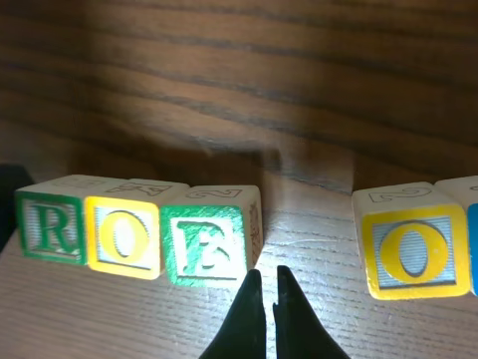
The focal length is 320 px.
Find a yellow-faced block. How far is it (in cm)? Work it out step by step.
Pixel: (409, 218)
Edge pixels: (359, 246), (466, 236)
Size in pixels = sqrt((466 - 359)^2 + (246 - 236)^2) = 107 px
True size: about 3.0 cm
Depth = focal length * true size / size in pixels = 320 * 3.0 / 107 = 9.0 cm
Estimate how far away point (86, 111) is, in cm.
14.3
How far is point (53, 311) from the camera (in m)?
0.170
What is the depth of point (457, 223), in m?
0.093
